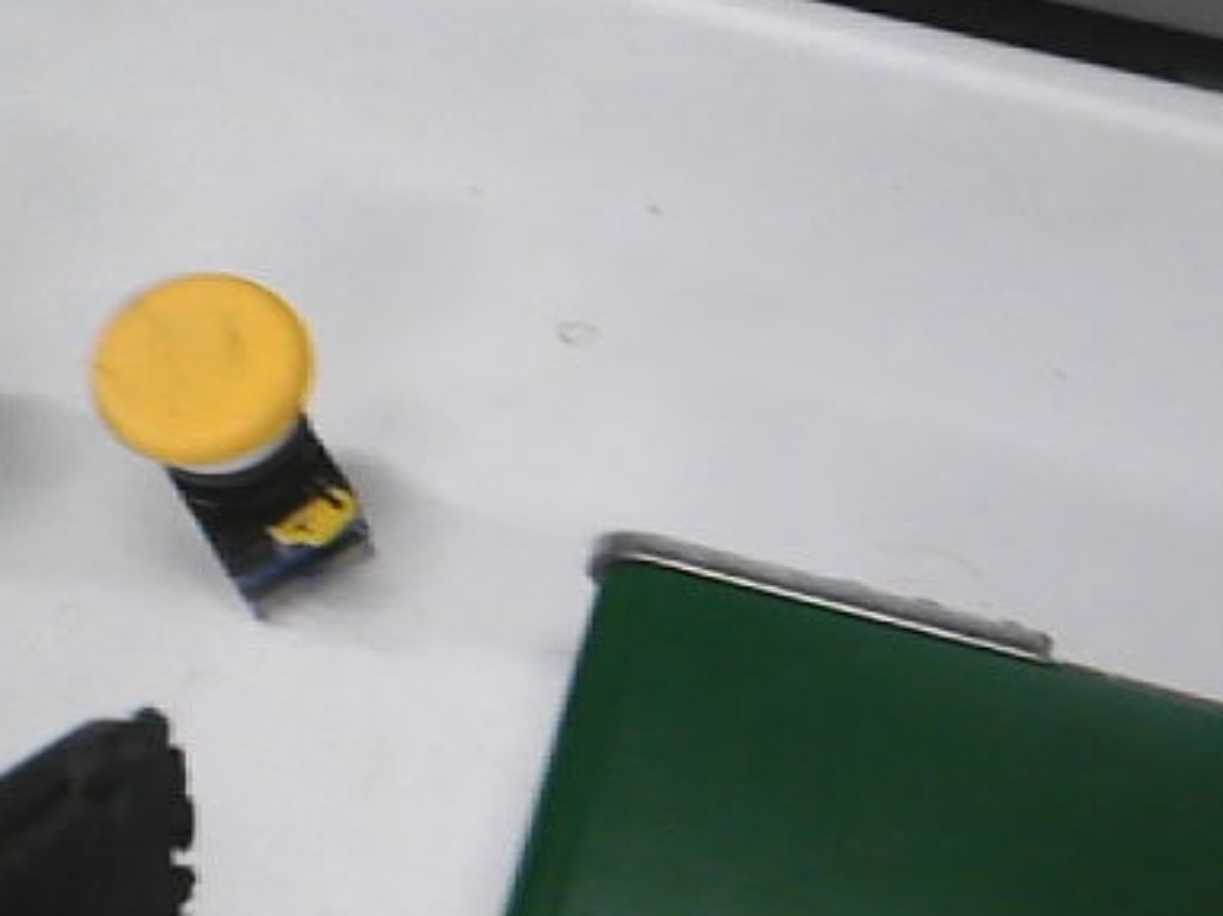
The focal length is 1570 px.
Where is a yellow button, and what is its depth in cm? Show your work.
Position in the image: (203, 369)
Endpoints: (94, 371), (312, 371)
Size in pixels = 312 - 94 = 218 px
Actual size ≈ 3.7 cm
Distance from the camera = focal length · actual size / size in pixels = 1570 · 3.7 / 218 = 26.6 cm
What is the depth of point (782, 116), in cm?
40.4
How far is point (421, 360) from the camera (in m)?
0.366
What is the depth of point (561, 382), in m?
0.364
